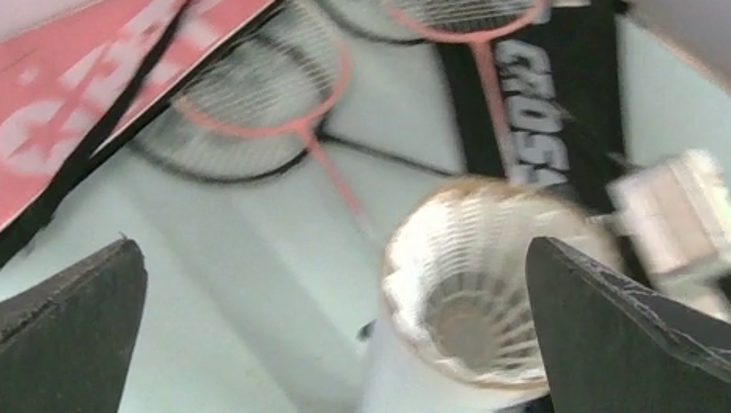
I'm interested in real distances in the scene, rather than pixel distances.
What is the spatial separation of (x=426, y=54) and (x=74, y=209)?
41.1 cm

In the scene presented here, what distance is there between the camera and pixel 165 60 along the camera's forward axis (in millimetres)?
703

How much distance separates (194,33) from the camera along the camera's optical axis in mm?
723

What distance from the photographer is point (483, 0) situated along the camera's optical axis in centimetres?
79.3

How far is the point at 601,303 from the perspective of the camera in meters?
0.107

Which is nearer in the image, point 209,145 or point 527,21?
point 209,145

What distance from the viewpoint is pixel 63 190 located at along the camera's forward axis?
0.626m

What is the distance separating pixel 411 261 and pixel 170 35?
23.07 inches

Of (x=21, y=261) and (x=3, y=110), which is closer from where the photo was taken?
(x=21, y=261)

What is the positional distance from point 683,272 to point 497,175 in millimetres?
458

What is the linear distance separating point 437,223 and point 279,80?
542mm

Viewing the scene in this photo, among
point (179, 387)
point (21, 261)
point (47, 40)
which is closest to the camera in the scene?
point (179, 387)

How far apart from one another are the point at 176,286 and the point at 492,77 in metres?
0.401

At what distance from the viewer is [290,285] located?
2.016ft

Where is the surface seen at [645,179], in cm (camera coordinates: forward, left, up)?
(23.8, -9.7, 1.0)

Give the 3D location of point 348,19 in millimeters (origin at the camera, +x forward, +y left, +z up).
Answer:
(783, 21, 220)

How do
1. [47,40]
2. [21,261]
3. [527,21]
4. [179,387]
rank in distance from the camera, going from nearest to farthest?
1. [179,387]
2. [21,261]
3. [47,40]
4. [527,21]

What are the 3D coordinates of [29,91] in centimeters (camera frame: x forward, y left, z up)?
(68.2, 35.0, 11.9)

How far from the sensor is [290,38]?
0.760m

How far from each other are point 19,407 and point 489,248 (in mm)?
172

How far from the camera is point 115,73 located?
2.293 feet

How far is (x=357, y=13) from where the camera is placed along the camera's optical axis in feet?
2.579

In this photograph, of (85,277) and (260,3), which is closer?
(85,277)
